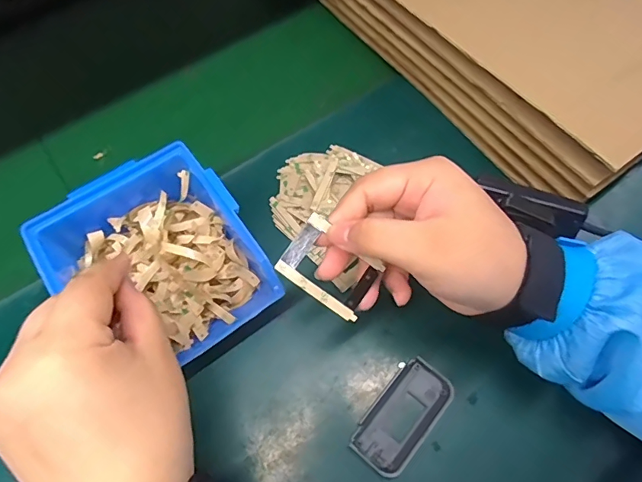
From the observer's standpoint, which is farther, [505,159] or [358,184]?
[505,159]

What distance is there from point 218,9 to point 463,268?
45.0 cm

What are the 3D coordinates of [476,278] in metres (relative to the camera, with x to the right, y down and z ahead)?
(0.080, 0.019, 0.237)

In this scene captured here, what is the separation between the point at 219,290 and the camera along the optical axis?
1.069 ft

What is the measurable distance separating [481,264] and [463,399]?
12.9 centimetres

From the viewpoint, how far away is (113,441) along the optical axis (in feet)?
0.623

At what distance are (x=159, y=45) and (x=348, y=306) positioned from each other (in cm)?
43.6

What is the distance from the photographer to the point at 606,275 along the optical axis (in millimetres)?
253

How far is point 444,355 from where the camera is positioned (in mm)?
329

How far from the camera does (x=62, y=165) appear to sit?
416 millimetres

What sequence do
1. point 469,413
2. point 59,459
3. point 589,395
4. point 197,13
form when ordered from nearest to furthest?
point 59,459, point 589,395, point 469,413, point 197,13

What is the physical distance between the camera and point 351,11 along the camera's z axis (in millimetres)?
450

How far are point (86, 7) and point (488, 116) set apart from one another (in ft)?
1.457

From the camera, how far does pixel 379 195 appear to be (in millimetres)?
263

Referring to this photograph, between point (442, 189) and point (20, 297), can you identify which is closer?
point (442, 189)

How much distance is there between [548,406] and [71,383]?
29.2 centimetres

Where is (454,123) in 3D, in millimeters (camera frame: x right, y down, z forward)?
(119, -105, 413)

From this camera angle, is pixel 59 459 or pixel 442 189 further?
pixel 442 189

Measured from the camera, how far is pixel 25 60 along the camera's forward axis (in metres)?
0.520

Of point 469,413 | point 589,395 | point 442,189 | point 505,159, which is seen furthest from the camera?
point 505,159

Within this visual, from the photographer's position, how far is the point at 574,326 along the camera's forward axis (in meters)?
0.252

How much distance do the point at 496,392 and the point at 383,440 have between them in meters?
0.086

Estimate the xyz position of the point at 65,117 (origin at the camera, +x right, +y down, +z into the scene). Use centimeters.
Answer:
(-31.0, -14.9, 56.0)
